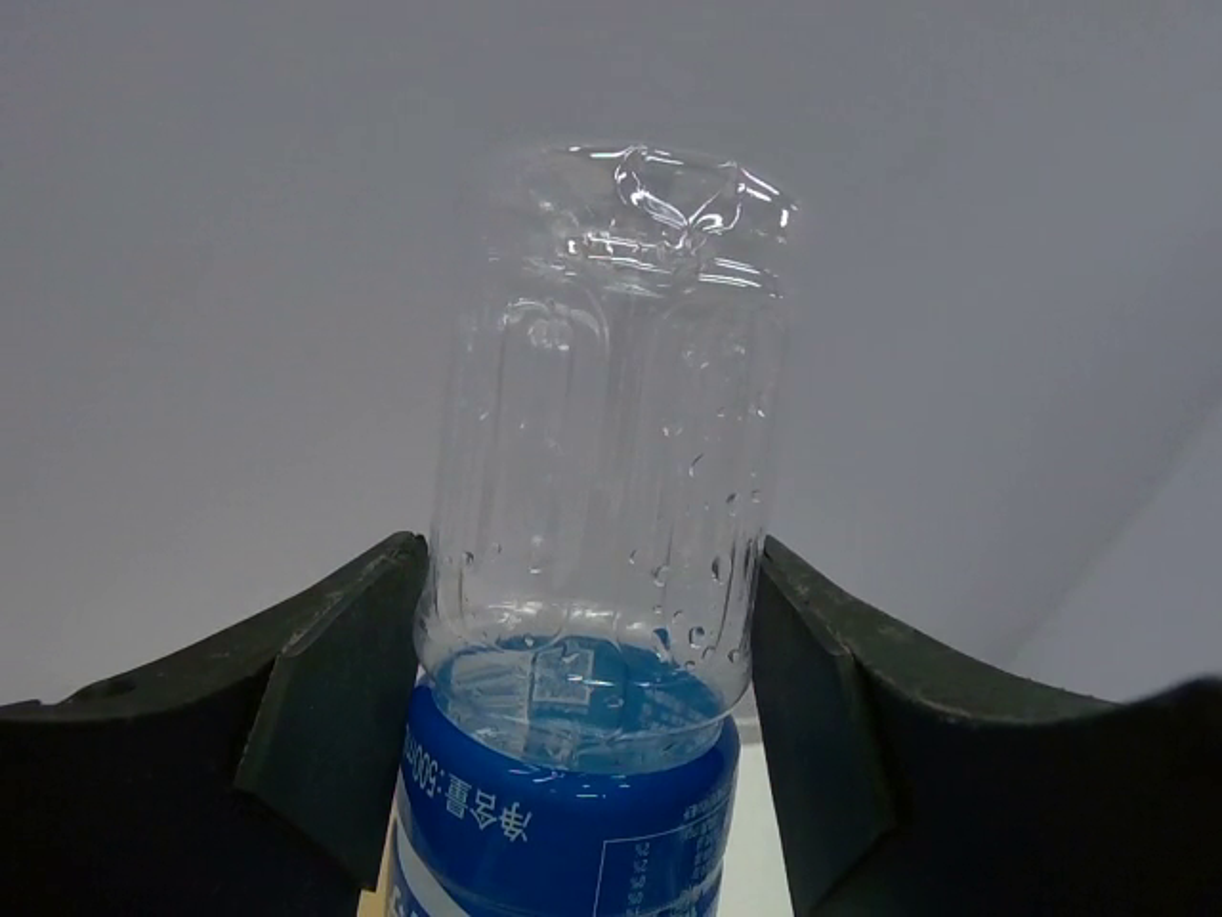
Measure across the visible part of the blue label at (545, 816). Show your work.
Physical size ≈ 5.4 cm
Edge pixels: (398, 800), (725, 837)
Size in pixels = √((725 − 398)² + (837 − 800)²) = 329 px
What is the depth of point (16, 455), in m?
0.43
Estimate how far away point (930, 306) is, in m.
0.57
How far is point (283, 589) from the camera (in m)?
0.54
